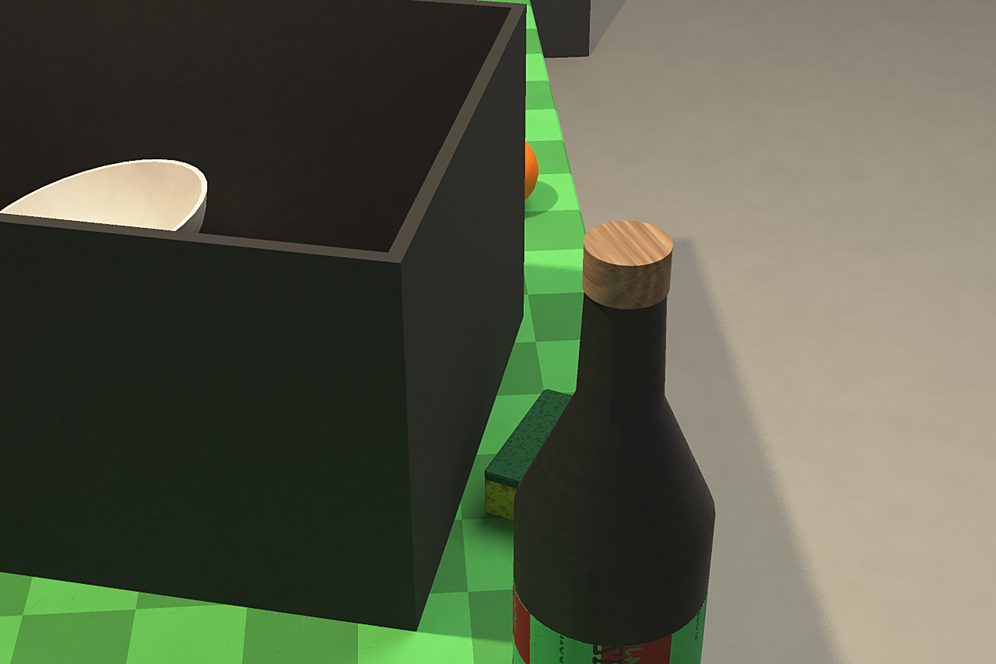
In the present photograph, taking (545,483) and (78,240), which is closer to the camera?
(545,483)

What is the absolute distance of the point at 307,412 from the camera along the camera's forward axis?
71.8cm

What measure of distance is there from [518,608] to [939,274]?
6.301 feet

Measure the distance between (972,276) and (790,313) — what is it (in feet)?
1.037

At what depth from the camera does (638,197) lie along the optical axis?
258.9 centimetres

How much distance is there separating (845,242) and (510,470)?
1.724m

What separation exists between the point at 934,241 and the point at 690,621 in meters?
2.004

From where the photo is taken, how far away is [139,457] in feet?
2.478

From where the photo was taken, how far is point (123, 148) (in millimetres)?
1009

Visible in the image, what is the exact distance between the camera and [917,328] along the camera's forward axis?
2.256m

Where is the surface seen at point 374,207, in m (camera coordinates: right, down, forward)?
(-0.080, -0.081, 0.996)

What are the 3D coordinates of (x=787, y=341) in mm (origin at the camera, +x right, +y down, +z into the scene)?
(420, 14, 2228)

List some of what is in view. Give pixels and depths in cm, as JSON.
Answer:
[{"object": "bottle", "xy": [615, 484], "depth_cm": 54.3}]

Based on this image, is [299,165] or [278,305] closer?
[278,305]

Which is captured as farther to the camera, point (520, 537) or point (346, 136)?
point (346, 136)

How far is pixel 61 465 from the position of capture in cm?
76.9

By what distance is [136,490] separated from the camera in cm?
76.8

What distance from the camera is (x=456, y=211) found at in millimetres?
768
